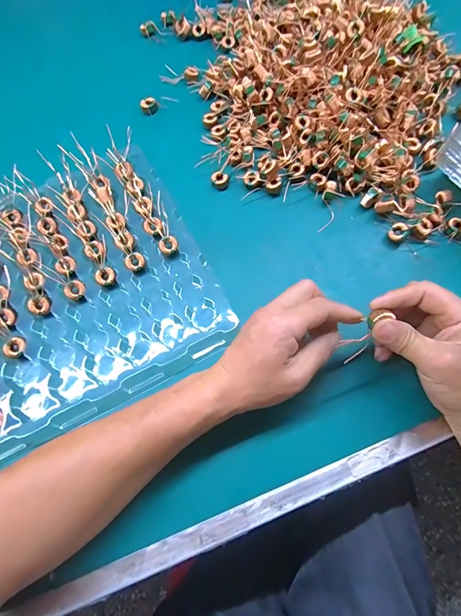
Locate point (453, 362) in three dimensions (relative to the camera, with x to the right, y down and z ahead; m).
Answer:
(0.167, 0.041, 0.249)

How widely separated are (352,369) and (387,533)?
173mm

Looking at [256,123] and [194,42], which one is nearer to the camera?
[256,123]

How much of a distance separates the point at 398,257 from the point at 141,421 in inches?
12.59

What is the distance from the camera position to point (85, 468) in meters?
0.249

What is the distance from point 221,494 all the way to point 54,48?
1198mm

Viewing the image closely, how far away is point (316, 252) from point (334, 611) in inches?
14.95

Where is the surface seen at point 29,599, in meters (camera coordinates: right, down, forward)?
(-0.161, 0.233, 0.266)

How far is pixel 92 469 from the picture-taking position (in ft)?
0.816

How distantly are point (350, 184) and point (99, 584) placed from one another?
0.461 meters

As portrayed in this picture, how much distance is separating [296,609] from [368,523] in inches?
5.05

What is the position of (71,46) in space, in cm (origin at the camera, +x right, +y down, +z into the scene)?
(-45.3, -74.7, 95.0)

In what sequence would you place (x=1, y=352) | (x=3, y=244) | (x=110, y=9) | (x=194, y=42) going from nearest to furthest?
(x=1, y=352) < (x=3, y=244) < (x=194, y=42) < (x=110, y=9)

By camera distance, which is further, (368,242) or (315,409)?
(368,242)

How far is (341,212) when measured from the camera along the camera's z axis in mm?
396

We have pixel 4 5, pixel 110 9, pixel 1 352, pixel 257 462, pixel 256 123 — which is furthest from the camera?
pixel 110 9

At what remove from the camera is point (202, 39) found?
52.6cm

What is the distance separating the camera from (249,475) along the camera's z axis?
0.297m

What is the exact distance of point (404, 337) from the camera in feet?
0.886

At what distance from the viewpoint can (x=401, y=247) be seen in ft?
1.240

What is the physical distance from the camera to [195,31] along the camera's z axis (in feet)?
1.697

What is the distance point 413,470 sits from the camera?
3.021 feet

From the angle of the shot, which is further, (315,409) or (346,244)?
(346,244)
